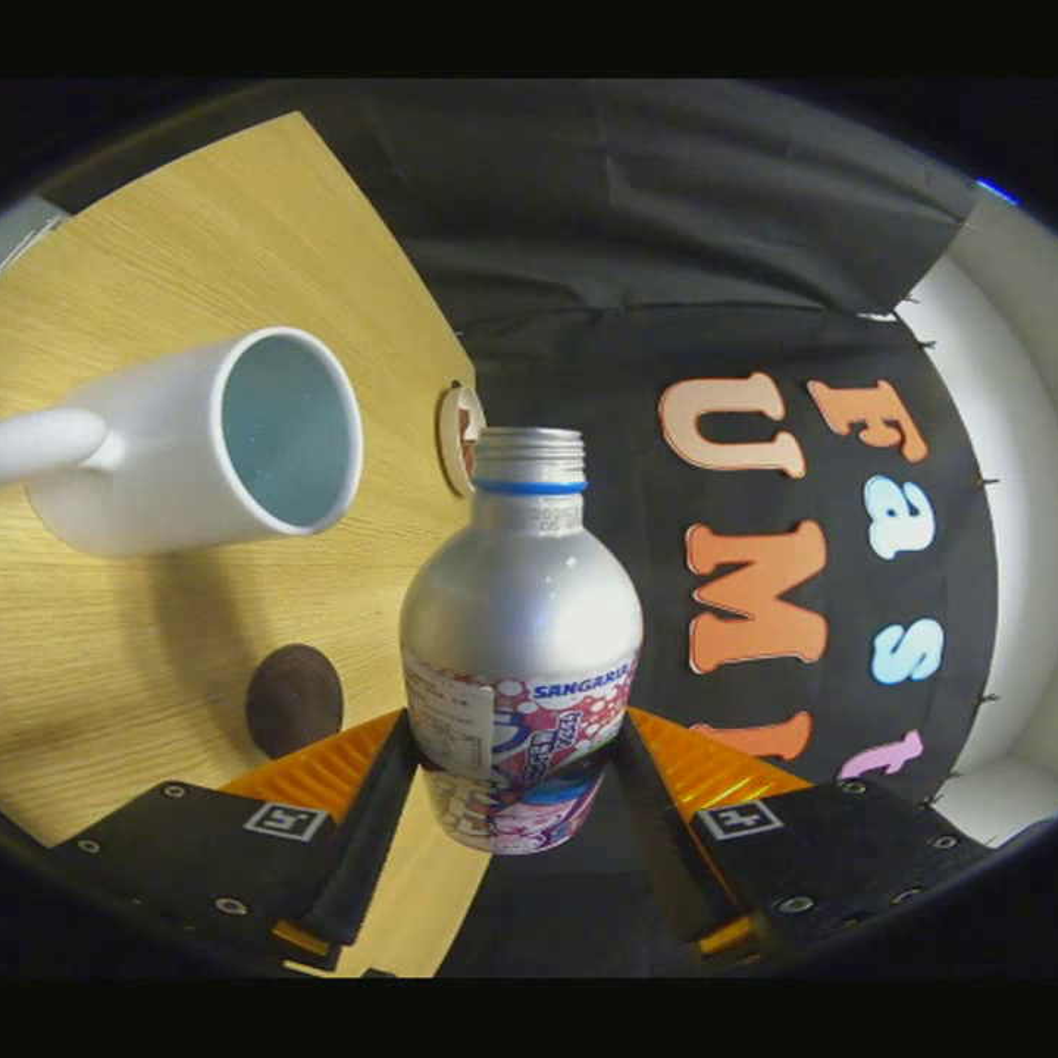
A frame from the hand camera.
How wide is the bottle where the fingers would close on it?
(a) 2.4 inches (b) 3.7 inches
a
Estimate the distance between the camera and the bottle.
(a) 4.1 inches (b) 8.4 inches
a
